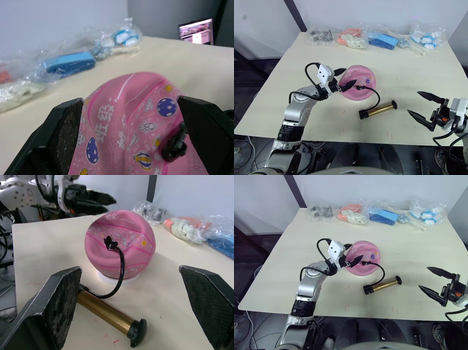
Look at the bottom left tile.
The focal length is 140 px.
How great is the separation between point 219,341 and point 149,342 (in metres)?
0.20

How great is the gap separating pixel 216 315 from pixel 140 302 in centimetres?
24.4

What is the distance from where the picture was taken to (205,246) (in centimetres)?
54.7

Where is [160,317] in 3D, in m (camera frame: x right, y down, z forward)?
(0.083, 0.108, 0.274)

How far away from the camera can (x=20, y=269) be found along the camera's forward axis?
381 millimetres

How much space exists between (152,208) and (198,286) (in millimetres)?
729

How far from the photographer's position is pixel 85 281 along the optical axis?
0.35 metres

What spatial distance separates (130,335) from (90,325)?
75 mm

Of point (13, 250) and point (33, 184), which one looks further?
point (13, 250)

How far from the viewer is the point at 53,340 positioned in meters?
0.06

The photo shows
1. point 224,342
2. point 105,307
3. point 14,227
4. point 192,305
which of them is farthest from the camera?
point 14,227

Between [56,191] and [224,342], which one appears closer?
[224,342]

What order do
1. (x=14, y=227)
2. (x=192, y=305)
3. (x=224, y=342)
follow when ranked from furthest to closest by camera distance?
(x=14, y=227), (x=192, y=305), (x=224, y=342)

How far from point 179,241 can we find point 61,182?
47.0cm

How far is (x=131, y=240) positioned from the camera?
0.30 metres

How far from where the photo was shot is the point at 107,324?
10.19 inches

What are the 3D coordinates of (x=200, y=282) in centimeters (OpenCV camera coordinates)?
(4.6, 1.2, 7.8)

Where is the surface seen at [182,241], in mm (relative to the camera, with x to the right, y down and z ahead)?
(263, -81, 578)

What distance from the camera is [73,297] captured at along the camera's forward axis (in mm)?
84

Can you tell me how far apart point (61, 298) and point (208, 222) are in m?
0.71

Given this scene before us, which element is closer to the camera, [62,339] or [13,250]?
[62,339]

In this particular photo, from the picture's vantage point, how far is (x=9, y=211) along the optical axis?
0.31m

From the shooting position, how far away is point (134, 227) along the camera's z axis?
1.028 ft
